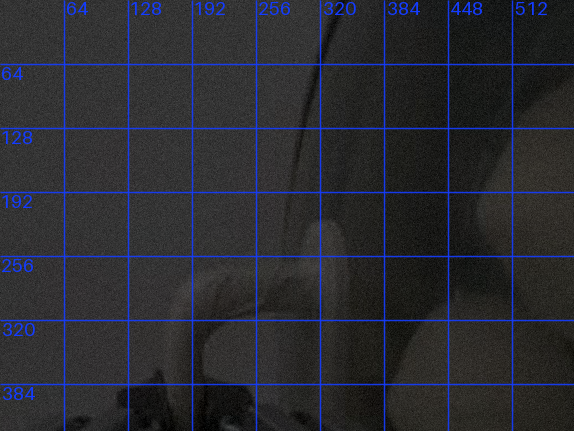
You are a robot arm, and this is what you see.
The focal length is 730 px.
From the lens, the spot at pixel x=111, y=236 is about 49.4 centimeters away.
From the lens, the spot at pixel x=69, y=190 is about 48.5 centimeters away.
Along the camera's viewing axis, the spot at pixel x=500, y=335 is 26.3 centimeters out.
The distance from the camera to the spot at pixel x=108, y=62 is 49.1 centimeters.
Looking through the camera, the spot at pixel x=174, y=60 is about 50.4 centimeters away.
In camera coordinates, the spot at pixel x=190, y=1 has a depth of 50.6 centimeters.
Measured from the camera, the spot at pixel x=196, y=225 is 51.0 centimeters away.
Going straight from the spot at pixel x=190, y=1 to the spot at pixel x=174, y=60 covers 4.3 centimeters.
